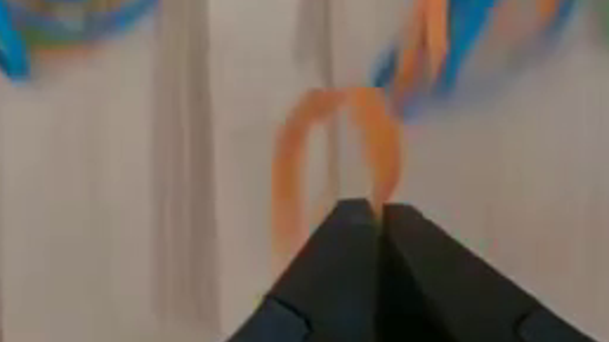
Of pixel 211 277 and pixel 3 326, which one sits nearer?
pixel 211 277

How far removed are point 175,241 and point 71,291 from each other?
4.8 cm

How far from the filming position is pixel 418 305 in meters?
0.084

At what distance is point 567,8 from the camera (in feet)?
0.813

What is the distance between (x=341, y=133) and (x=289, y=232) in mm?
40

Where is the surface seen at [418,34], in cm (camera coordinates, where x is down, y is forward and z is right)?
(-4.6, 25.6, 3.9)

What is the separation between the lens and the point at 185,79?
287mm

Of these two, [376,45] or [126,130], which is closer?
[376,45]

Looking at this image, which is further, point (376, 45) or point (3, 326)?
point (3, 326)

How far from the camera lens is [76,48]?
11.80 inches

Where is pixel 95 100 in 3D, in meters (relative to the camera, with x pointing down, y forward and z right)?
(-0.028, 0.298, -0.081)

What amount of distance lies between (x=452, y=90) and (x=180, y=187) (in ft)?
0.348

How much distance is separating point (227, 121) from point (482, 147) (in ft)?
0.302

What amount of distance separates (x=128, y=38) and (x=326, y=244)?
224 millimetres

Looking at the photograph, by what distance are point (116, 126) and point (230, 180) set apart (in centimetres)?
5.1

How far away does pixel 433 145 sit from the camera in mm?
262

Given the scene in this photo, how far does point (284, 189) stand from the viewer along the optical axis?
0.277 meters

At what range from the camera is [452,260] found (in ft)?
0.286

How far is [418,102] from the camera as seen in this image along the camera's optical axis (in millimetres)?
261

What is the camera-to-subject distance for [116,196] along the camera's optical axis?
295 mm

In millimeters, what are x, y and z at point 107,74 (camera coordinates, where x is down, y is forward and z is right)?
(-38, 296, -77)
